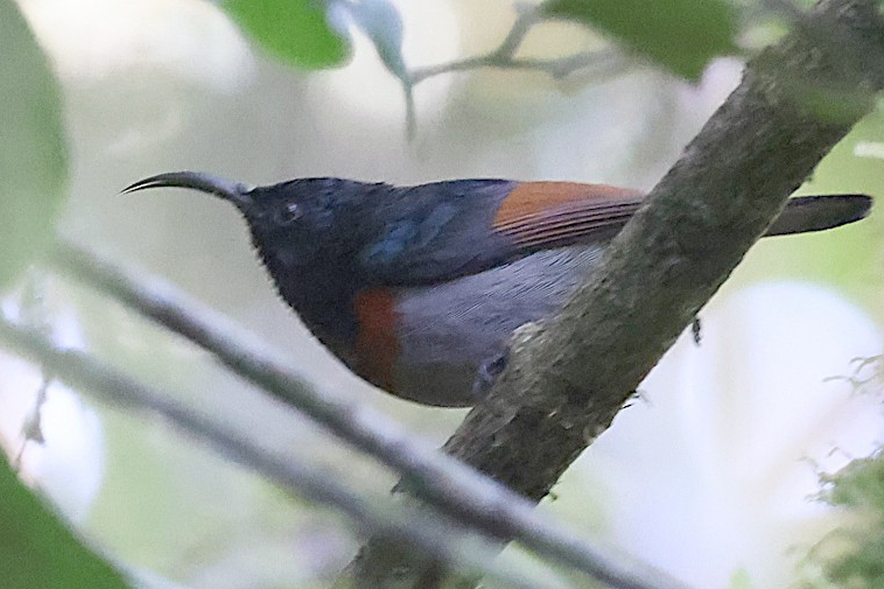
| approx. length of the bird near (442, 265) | 12 centimeters |
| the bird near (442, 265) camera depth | 26 centimeters |
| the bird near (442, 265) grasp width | 4 centimeters |
